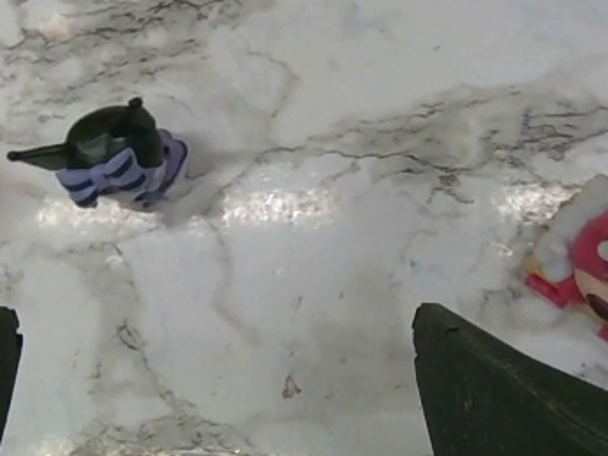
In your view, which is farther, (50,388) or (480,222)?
(50,388)

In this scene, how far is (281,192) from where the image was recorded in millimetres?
267

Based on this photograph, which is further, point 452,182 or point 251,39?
point 251,39

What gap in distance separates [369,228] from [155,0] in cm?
13.1

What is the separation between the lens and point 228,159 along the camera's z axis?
0.893 feet

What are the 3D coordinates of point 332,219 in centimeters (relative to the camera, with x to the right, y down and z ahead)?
(1.0, -0.3, 26.2)

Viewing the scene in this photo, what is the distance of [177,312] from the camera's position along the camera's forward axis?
271 mm

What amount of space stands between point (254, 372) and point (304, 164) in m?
0.081

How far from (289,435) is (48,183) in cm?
14.5

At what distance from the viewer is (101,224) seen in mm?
281

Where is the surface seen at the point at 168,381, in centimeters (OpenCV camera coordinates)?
(-5.4, 6.0, 26.9)

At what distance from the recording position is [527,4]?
0.255m

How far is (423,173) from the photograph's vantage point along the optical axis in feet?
0.841

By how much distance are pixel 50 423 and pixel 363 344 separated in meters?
0.135

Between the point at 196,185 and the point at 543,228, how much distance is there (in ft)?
0.424

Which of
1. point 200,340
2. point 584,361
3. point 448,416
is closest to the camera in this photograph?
point 448,416

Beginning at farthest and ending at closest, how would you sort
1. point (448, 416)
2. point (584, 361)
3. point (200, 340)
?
1. point (200, 340)
2. point (584, 361)
3. point (448, 416)

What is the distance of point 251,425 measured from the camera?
0.261 meters

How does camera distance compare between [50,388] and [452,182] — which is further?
[50,388]

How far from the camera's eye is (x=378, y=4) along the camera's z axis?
26.6 cm

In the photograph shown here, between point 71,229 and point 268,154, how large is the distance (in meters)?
0.090

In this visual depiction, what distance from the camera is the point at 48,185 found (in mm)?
288

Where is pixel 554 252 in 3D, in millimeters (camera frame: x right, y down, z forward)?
(74, 7, 213)
